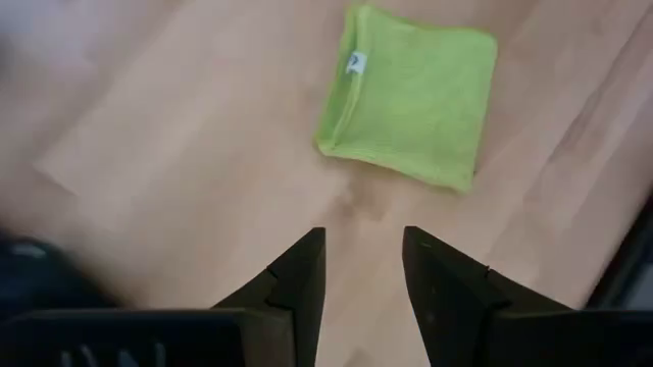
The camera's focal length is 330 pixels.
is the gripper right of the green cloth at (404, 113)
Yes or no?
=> No.
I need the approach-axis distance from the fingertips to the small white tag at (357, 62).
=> 229 mm.
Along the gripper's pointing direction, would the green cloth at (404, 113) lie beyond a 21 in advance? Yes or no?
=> No.
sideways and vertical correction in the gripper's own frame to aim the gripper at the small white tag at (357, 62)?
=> Right: 15 mm; up: 59 mm.
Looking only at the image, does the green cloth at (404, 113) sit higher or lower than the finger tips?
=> Higher.
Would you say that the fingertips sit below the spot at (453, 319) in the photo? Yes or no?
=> No.
